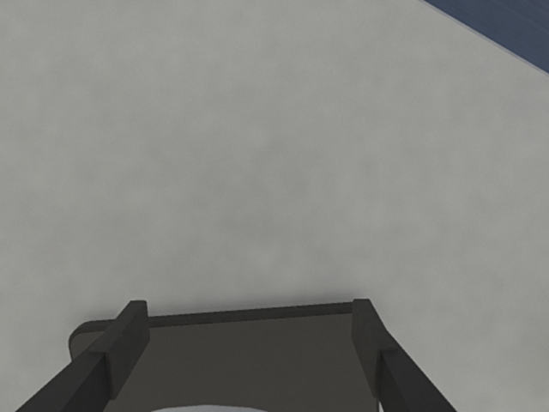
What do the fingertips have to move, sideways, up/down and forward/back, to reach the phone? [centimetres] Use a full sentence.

Getting the fingertips onto the phone requires moving 0.4 cm left, 2.8 cm down and 1.3 cm forward.

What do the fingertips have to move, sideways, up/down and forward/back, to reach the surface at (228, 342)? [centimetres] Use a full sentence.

Getting the fingertips onto the surface at (228, 342) requires moving 1.1 cm left, 1.8 cm down and 1.3 cm forward.

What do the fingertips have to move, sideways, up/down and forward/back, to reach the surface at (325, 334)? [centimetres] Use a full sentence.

Getting the fingertips onto the surface at (325, 334) requires moving 3.3 cm right, 1.5 cm down and 1.3 cm forward.

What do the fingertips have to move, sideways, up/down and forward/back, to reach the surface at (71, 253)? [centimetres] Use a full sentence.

Getting the fingertips onto the surface at (71, 253) requires moving 8.1 cm left, 2.0 cm up and 2.1 cm forward.

